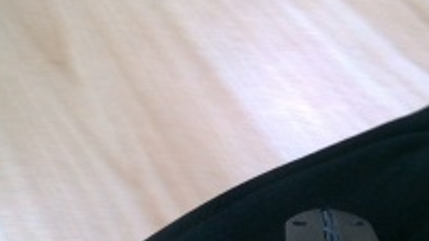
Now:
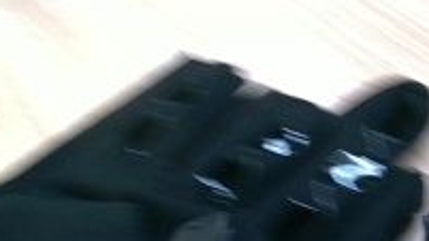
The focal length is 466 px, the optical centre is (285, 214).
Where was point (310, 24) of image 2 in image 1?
out of view
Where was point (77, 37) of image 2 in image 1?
out of view
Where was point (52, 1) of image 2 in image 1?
out of view
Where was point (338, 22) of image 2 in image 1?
out of view
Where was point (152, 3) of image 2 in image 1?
out of view
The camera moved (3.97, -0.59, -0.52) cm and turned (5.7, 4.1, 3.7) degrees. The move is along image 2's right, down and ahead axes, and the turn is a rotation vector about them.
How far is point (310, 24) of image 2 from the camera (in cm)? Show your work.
Same point in image 1: out of view, so can't triangulate
Estimated depth ≈ 18.6 cm
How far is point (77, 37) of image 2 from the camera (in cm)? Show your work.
Same point in image 1: out of view, so can't triangulate
Estimated depth ≈ 17.9 cm
